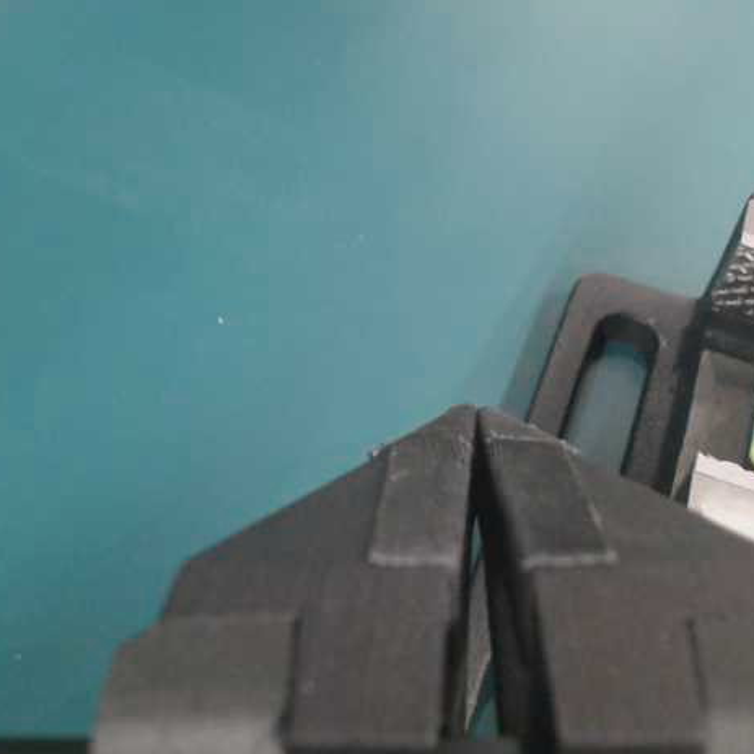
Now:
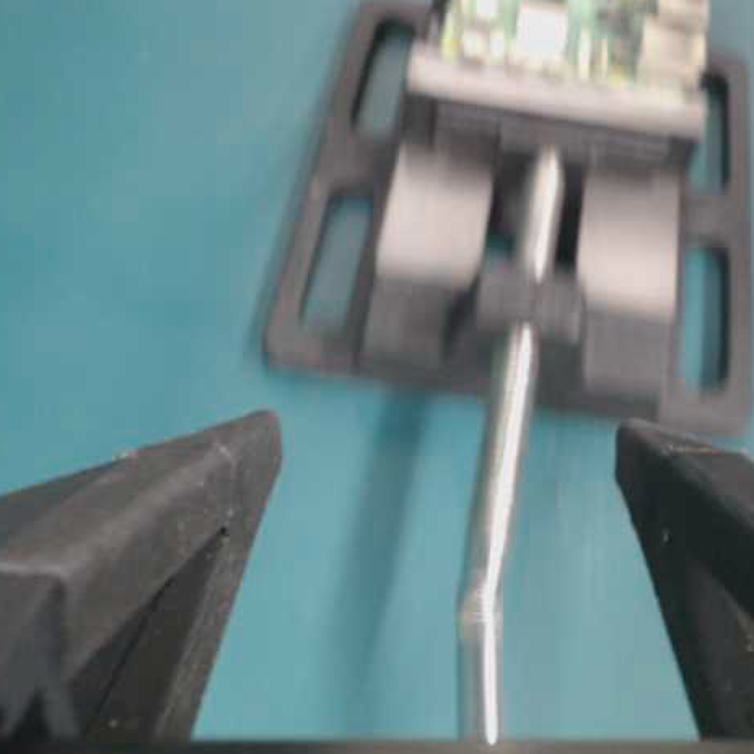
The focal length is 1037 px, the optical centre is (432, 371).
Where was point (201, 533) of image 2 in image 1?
on the gripper
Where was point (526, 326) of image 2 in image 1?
out of view
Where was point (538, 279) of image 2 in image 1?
out of view
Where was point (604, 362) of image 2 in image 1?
out of view
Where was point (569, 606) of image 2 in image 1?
out of view
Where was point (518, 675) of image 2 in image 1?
out of view
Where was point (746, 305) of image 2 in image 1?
out of view
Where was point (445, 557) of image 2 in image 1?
out of view
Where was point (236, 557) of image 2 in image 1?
on the gripper
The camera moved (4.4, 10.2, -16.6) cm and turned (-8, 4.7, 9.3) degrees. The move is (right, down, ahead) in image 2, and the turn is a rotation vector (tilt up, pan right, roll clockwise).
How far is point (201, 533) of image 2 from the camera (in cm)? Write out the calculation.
Same point in image 1: it moves with the camera, so can't triangulate
Depth by eye ≈ 12.7 cm
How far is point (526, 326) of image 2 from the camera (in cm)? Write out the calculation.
Same point in image 1: out of view, so can't triangulate
Depth by eye ≈ 30.9 cm
